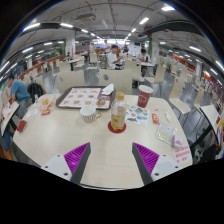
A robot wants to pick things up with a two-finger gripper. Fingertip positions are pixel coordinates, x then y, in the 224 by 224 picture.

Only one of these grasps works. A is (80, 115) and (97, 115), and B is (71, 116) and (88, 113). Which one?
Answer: A

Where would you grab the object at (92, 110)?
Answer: [[80, 117], [97, 113]]

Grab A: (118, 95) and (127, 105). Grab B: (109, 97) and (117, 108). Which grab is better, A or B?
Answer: A

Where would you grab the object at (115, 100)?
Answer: [[111, 101], [127, 100]]

